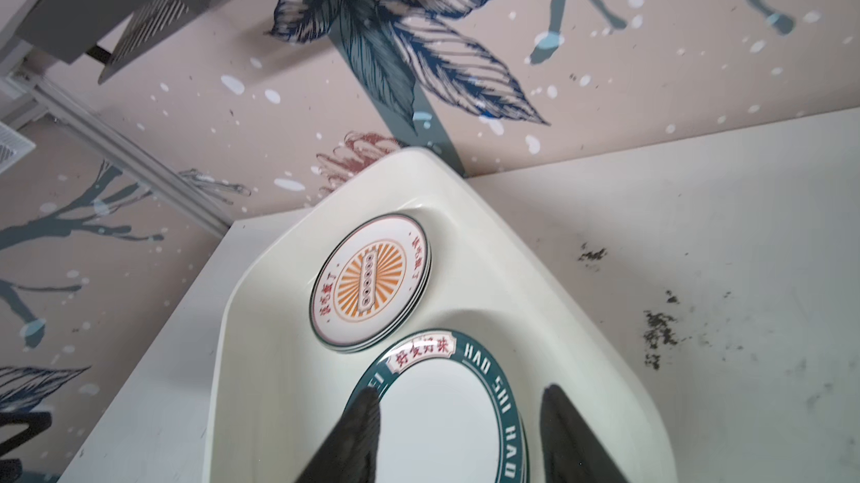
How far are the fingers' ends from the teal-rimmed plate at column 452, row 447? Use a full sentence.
The teal-rimmed plate at column 452, row 447 sits 25.8 centimeters from the gripper's fingertips.

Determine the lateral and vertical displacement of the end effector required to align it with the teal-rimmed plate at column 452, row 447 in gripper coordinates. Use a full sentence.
In the gripper's own frame, pointing the fingers straight at the teal-rimmed plate at column 452, row 447 calls for a shift of 0.4 centimeters left and 22.8 centimeters down.

